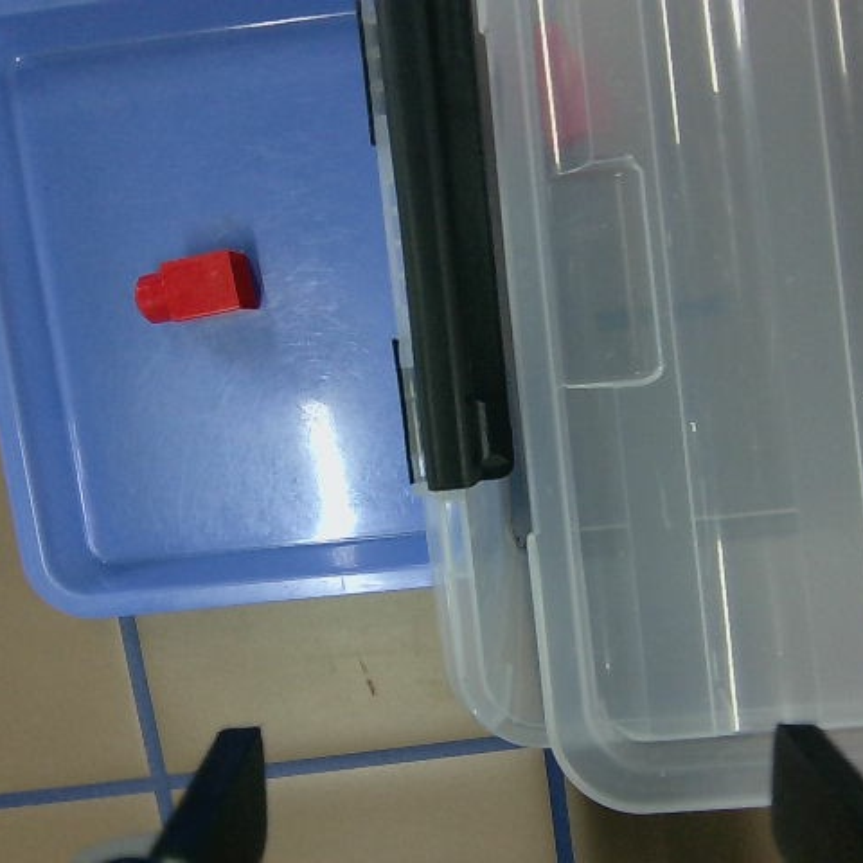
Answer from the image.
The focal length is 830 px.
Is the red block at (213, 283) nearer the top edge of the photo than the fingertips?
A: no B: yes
B
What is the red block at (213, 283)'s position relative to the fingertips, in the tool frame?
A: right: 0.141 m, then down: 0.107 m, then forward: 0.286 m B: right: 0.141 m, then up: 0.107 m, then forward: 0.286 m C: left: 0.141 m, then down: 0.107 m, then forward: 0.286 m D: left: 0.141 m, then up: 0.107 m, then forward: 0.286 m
D
